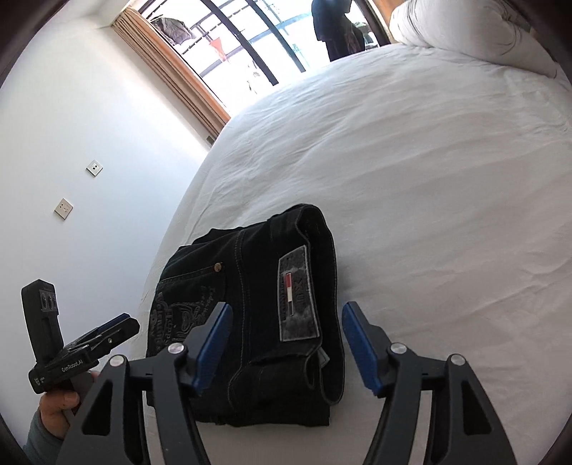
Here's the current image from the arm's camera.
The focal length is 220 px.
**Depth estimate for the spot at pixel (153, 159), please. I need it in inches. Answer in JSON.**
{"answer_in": 53.2}

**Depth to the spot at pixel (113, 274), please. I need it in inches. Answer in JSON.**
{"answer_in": 36.4}

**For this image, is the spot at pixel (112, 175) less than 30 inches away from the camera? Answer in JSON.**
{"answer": false}

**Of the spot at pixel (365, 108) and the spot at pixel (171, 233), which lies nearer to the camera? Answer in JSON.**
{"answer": "spot at pixel (365, 108)"}

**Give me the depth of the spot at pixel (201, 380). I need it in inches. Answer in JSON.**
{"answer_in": 2.6}

